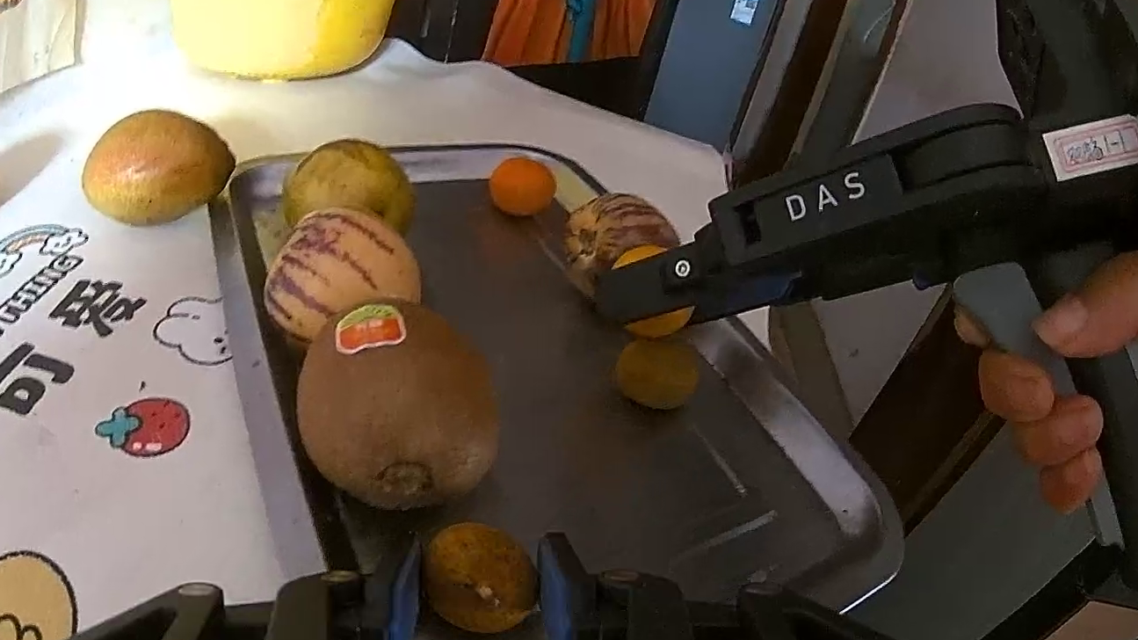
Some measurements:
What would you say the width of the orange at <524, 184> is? 3.4 cm
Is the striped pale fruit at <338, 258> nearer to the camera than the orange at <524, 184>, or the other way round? The striped pale fruit
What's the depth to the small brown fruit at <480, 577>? 12.6 cm
